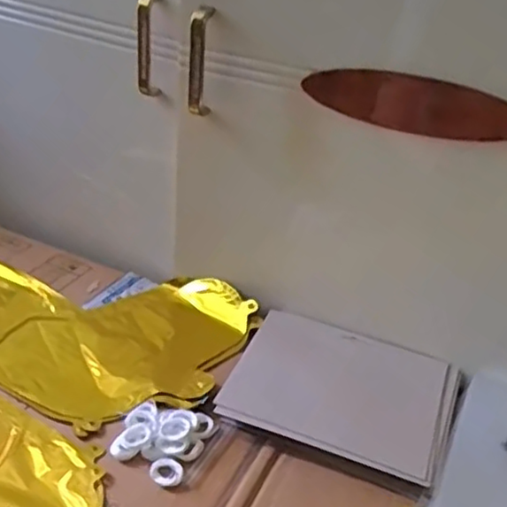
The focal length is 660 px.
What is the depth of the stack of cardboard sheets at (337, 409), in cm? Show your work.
Opposite edges: (238, 360), (449, 435)
True size ≈ 21.6 cm
Size in pixels = sqrt((449 - 238)^2 + (435 - 360)^2) = 224 px
Distance from the camera = focal length * true size / size in pixels = 660 * 21.6 / 224 = 63.6 cm
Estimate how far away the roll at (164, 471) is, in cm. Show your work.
Opposite edges: (149, 472), (183, 472)
True size ≈ 2.9 cm
Size in pixels = 183 - 149 = 34 px
Distance from the camera = focal length * true size / size in pixels = 660 * 2.9 / 34 = 56.3 cm
